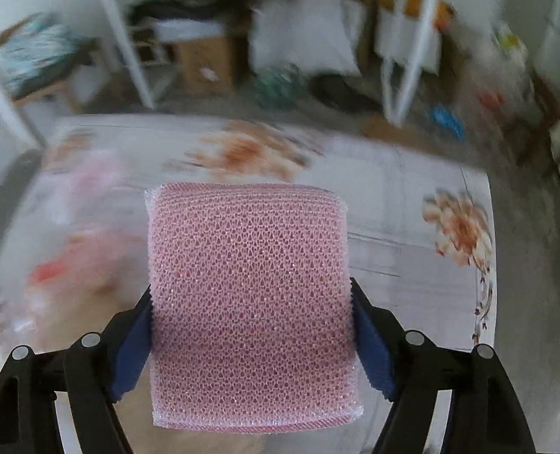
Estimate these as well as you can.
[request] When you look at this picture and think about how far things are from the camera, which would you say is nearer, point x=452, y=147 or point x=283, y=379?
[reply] Point x=283, y=379 sits closer.
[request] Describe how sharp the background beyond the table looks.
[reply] Blurry and out of focus.
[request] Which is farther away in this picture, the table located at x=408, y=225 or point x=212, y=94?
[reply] Looks like point x=212, y=94.
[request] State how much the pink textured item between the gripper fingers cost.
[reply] Can't tell from the photo.
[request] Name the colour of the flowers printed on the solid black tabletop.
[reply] The tabletop isn't black; it's whitish with brownish-orange flowers printed on it.
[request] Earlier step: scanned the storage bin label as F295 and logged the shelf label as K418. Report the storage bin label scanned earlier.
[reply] F295
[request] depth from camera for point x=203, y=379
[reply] 8.2 centimeters, roughly.
